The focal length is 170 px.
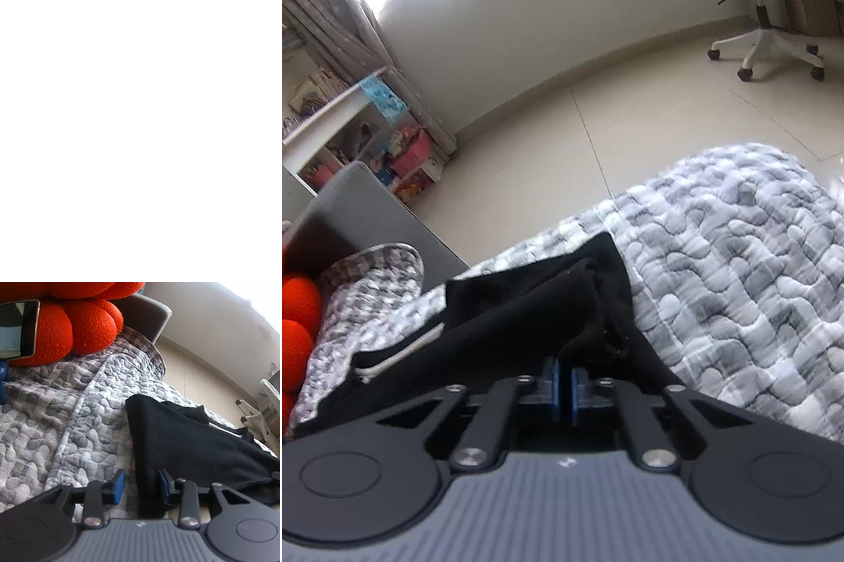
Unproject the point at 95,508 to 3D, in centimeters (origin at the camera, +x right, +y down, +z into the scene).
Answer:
(-2.1, 4.0, 6.8)

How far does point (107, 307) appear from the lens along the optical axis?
0.300 metres

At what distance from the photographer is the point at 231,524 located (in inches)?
2.00

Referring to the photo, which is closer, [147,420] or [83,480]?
[83,480]

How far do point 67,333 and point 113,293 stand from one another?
0.130 metres

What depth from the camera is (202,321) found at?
153.5cm

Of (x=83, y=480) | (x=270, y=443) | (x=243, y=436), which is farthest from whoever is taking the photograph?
(x=270, y=443)

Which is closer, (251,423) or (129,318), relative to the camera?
(129,318)

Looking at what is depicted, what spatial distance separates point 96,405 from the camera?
0.197 meters

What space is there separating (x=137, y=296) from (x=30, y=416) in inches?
16.84

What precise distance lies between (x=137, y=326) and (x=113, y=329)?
0.180 meters

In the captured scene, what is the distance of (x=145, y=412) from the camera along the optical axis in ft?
0.655

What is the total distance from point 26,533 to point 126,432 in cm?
16.1

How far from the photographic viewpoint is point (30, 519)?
5.1 centimetres

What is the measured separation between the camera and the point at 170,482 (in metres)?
0.111

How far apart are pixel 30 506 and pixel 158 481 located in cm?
10.9

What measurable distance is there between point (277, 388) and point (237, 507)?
6.426 feet

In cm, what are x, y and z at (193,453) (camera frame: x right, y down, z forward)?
(6.7, 3.8, 19.6)

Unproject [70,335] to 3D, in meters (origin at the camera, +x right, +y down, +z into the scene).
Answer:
(-0.109, -0.139, 0.222)

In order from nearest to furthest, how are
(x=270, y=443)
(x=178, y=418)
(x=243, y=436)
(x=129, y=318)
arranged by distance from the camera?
1. (x=178, y=418)
2. (x=243, y=436)
3. (x=129, y=318)
4. (x=270, y=443)

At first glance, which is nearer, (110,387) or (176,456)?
(176,456)

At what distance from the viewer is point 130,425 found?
197 mm

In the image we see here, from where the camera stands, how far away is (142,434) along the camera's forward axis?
18.2 centimetres
